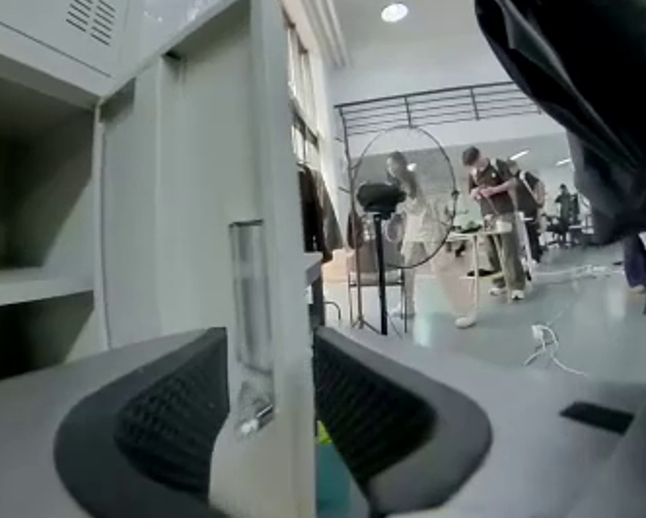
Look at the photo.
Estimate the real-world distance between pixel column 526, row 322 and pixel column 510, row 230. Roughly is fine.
Straight line: 92 centimetres.
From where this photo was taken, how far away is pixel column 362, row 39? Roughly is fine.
The depth is 588 centimetres.
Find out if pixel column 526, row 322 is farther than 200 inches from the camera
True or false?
false
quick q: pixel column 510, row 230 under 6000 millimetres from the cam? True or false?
true
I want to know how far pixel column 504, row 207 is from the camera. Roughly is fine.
Approximately 298 centimetres.
